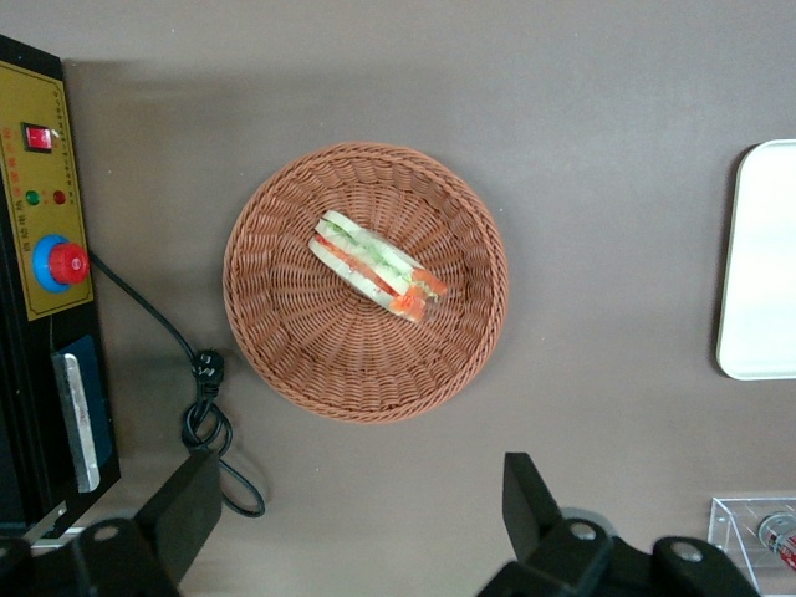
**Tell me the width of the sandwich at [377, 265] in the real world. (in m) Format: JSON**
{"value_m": 0.050}

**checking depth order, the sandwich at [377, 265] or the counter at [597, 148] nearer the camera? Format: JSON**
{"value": "sandwich"}

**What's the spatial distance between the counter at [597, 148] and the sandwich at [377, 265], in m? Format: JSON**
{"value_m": 0.276}

